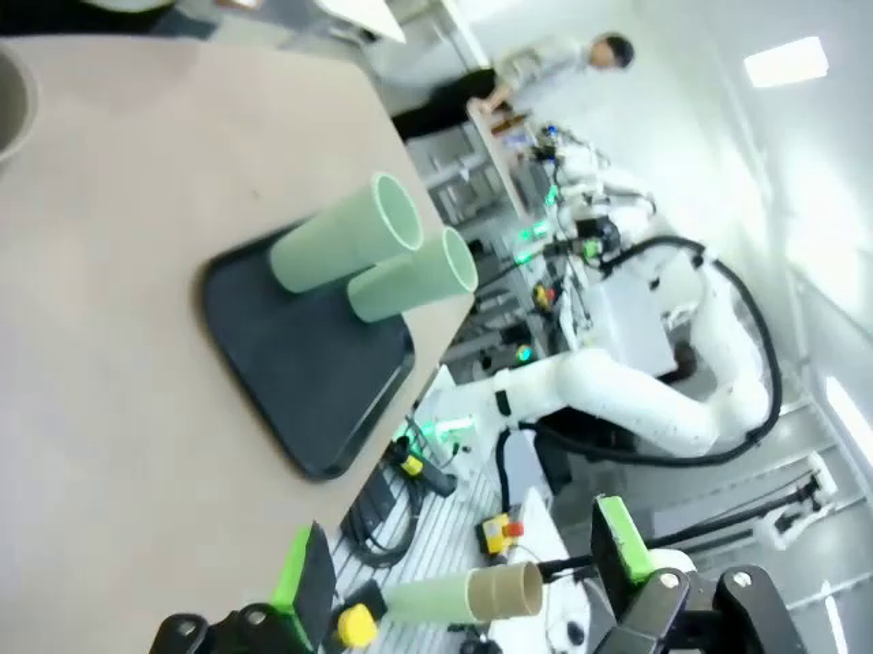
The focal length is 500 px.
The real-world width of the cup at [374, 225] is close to 7.3 cm.
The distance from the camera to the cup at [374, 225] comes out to 47.3 cm.
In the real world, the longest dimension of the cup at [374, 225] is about 17.4 cm.
